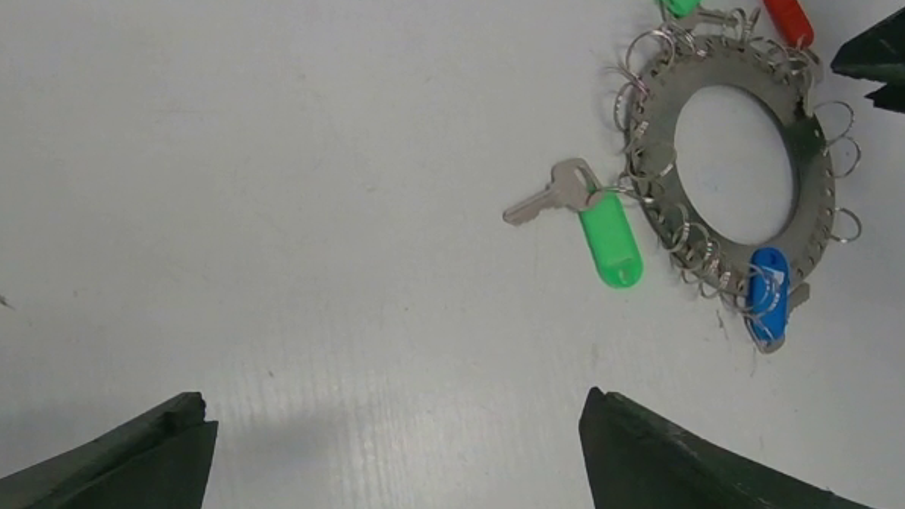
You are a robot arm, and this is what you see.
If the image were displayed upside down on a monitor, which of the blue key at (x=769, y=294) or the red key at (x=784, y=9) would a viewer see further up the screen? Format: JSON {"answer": "the blue key"}
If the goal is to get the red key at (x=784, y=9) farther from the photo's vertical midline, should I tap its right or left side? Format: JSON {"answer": "left"}
